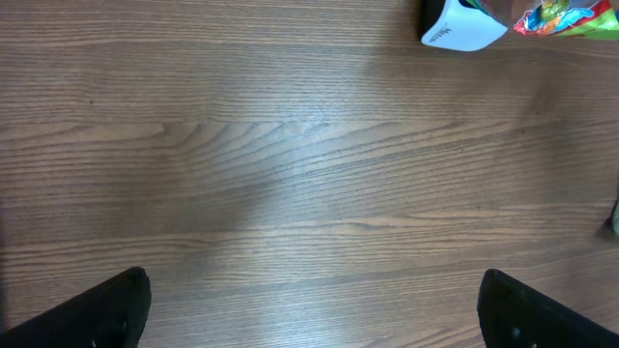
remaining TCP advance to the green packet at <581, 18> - 21.5cm
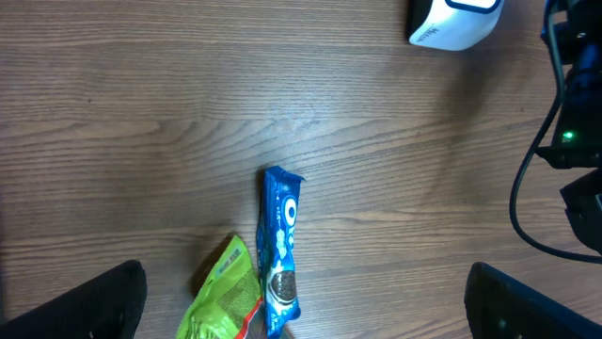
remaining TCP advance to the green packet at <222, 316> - 13.5cm
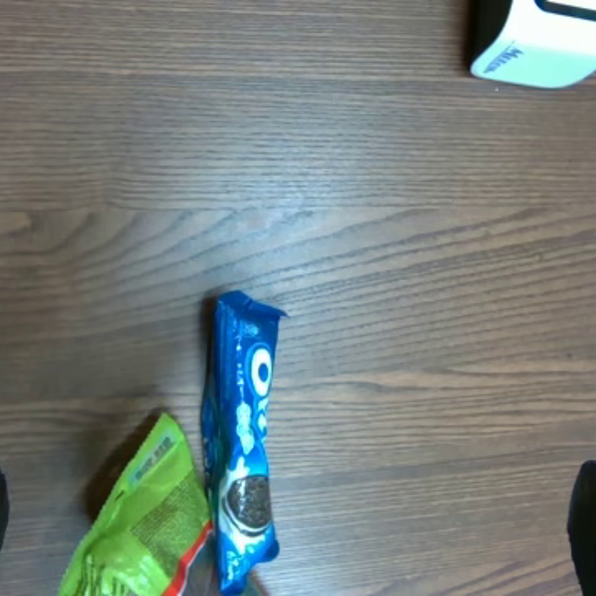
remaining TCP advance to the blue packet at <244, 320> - 21.9cm
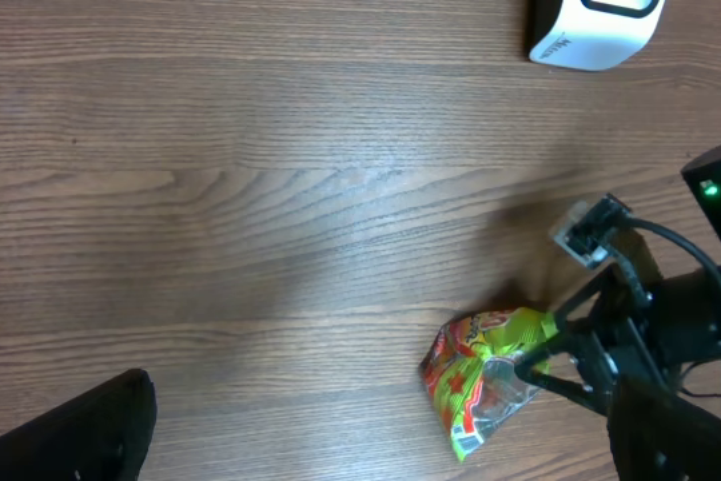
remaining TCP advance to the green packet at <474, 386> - 18.7cm
